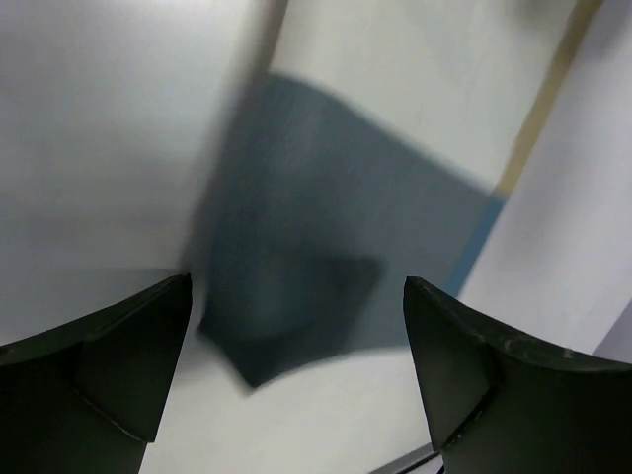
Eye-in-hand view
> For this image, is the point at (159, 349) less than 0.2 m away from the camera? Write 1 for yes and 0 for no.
1
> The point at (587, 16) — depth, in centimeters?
19.1 cm
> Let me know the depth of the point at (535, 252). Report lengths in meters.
0.300 m
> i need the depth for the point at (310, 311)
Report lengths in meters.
0.197 m
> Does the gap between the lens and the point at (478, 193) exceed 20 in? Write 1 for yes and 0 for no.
0
